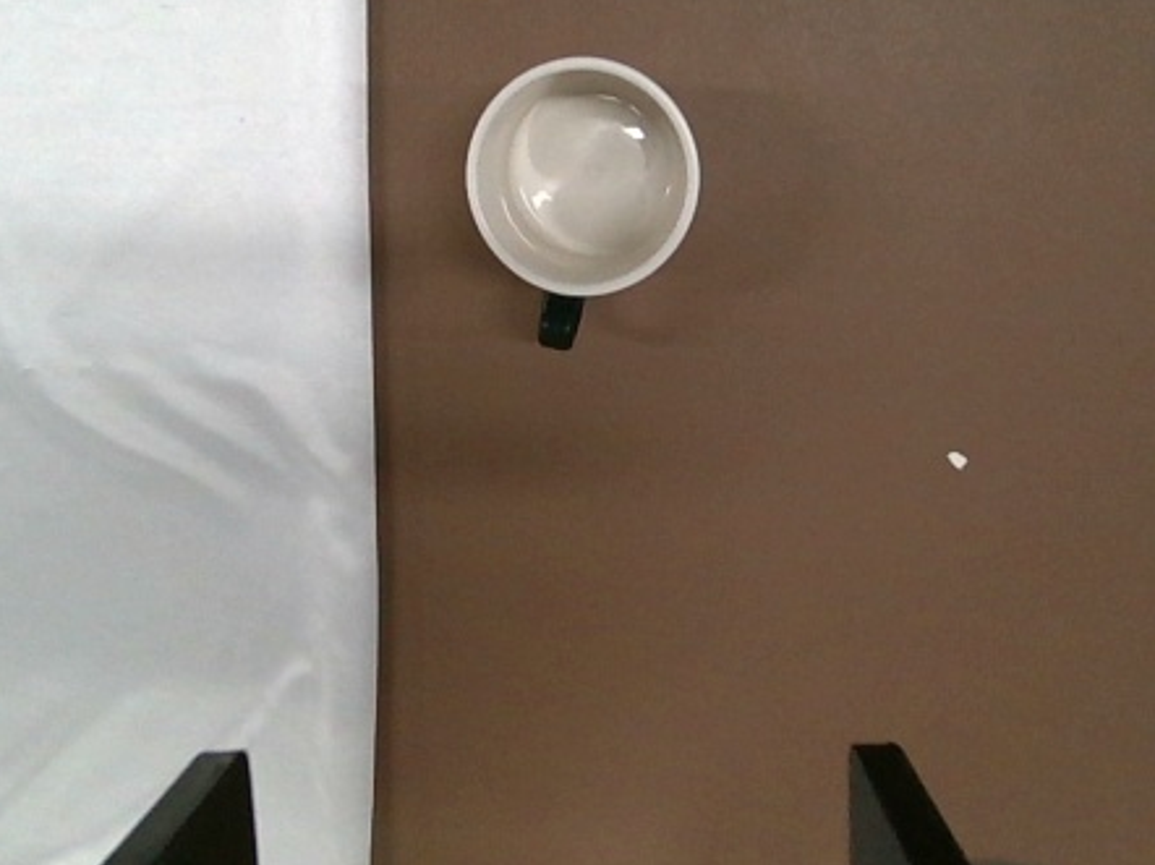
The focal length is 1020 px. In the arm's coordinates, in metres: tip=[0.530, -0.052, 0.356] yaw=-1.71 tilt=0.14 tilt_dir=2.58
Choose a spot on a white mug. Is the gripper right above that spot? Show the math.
White mug: at (581, 176)
Spot straight below the gripper: (632, 337)
Gap right in the picture ≈ -0.024 m
Gap up in the picture ≈ 0.082 m
Picture right, in the arm's axes = (cos(yaw), sin(yaw)) = (cos(-1.71), sin(-1.71)) = (-0.139, -0.990)
Picture up, in the arm's axes = (-sin(yaw), cos(yaw)) = (0.990, -0.139)
Move = gap right × picture right + gap up × picture up = -0.024 × (-0.139, -0.990) + 0.082 × (0.990, -0.139) = (0.085, 0.012) m
New position = tip + move = (0.530, -0.052) + (0.085, 0.012) = (0.615, -0.040) m
Distance to move = √(0.085² + 0.012²) = 0.086 m
Lined up (within 0.02 m)? 0.086 ≥ 0.02, so no
